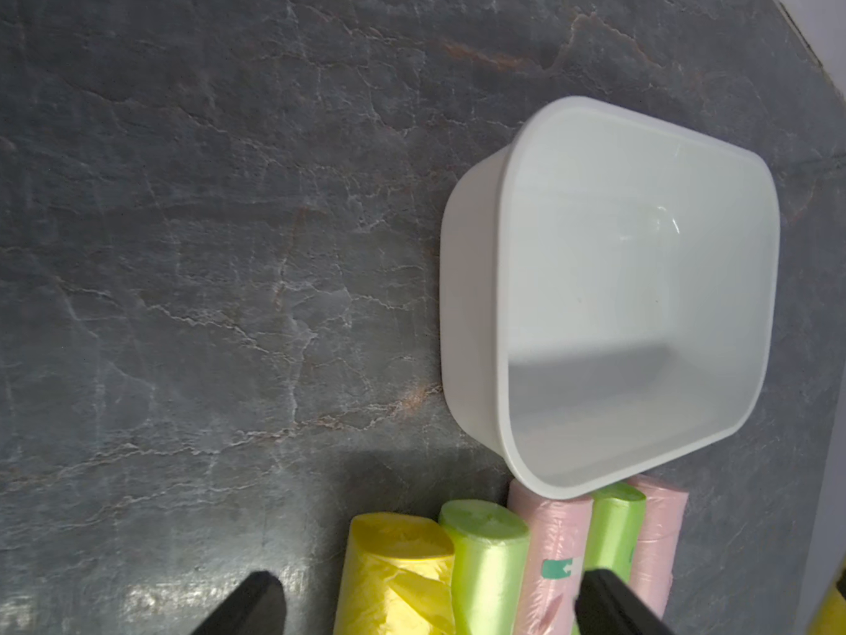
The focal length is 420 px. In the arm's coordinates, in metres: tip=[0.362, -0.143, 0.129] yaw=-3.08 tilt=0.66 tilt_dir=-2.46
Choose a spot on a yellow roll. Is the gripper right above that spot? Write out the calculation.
Yellow roll: at (396, 621)
Going straight down, the gripper lands at: (289, 452)
Offset right in the image ≈ 0.032 m
Offset up in the image ≈ -0.064 m
Image right, in the arm's axes = (cos(yaw), sin(yaw)) = (cos(-3.08), sin(-3.08)) = (-0.998, -0.062)
Image up, in the arm's axes = (-sin(yaw), cos(yaw)) = (0.062, -0.998)
Move = offset right × image right + offset up × image up = 0.032 × (-0.998, -0.062) + (-0.064) × (0.062, -0.998) = (-0.036, 0.062) m
New position = tip + move = (0.362, -0.143) + (-0.036, 0.062) = (0.326, -0.081) m
Distance to move = √((-0.036)² + 0.062²) = 0.072 m
Lined up (within 0.02 m)? 0.072 ≥ 0.02, so no
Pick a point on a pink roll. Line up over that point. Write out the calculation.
Pink roll: at (557, 520)
Going straight down, the gripper lands at: (289, 452)
Offset right in the image ≈ 0.134 m
Offset up in the image ≈ -0.049 m
Image right, in the arm's axes = (cos(yaw), sin(yaw)) = (cos(-3.08), sin(-3.08)) = (-0.998, -0.062)
Image up, in the arm's axes = (-sin(yaw), cos(yaw)) = (0.062, -0.998)
Move = offset right × image right + offset up × image up = 0.134 × (-0.998, -0.062) + (-0.049) × (0.062, -0.998) = (-0.137, 0.041) m
New position = tip + move = (0.362, -0.143) + (-0.137, 0.041) = (0.225, -0.102) m
Distance to move = √((-0.137)² + 0.041²) = 0.143 m
Lined up before moving (within 0.02 m)? 0.143 ≥ 0.02, so no
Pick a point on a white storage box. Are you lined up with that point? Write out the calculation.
White storage box: at (611, 235)
Going straight down, the gripper lands at: (289, 452)
Offset right in the image ≈ 0.219 m
Offset up in the image ≈ 0.107 m
Image right, in the arm's axes = (cos(yaw), sin(yaw)) = (cos(-3.08), sin(-3.08)) = (-0.998, -0.062)
Image up, in the arm's axes = (-sin(yaw), cos(yaw)) = (0.062, -0.998)
Move = offset right × image right + offset up × image up = 0.219 × (-0.998, -0.062) + 0.107 × (0.062, -0.998) = (-0.212, -0.120) m
New position = tip + move = (0.362, -0.143) + (-0.212, -0.120) = (0.150, -0.263) m
Distance to move = √((-0.212)² + (-0.120)²) = 0.244 m
Lined up (within 0.02 m)? 0.244 ≥ 0.02, so no
